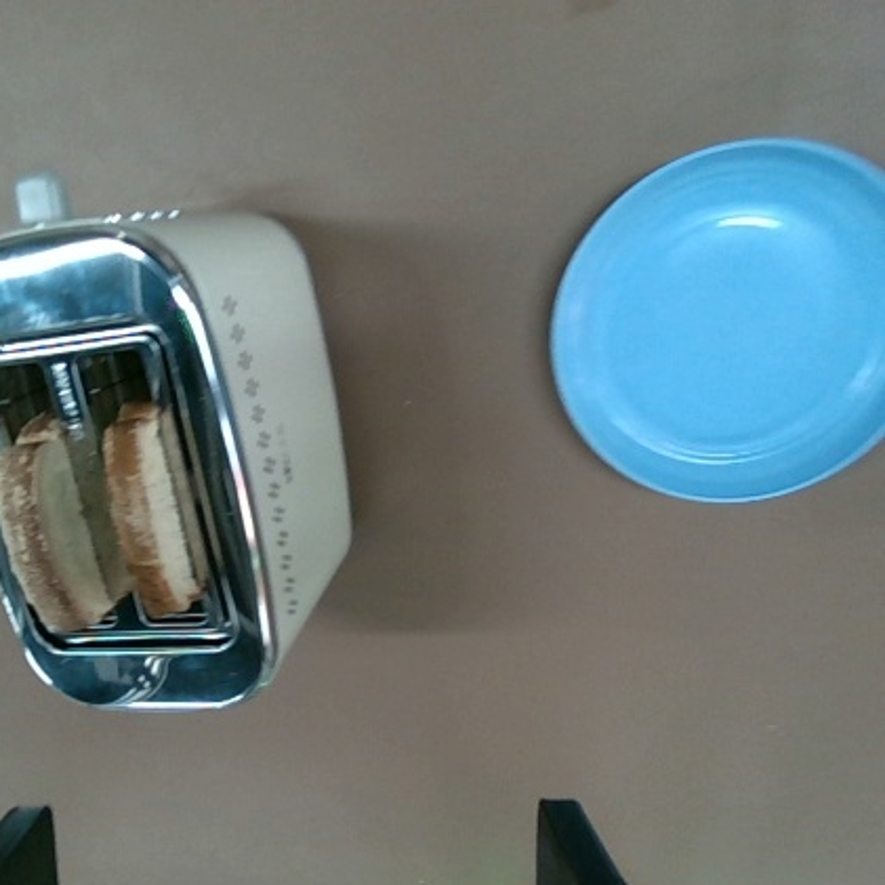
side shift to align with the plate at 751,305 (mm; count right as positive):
+234
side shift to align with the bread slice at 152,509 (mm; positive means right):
-77
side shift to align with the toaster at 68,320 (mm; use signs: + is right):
-117
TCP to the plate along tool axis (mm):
306
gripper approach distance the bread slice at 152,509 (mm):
193
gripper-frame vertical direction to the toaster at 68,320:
up
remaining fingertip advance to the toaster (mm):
210
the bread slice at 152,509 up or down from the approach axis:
up
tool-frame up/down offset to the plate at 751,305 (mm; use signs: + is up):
+153
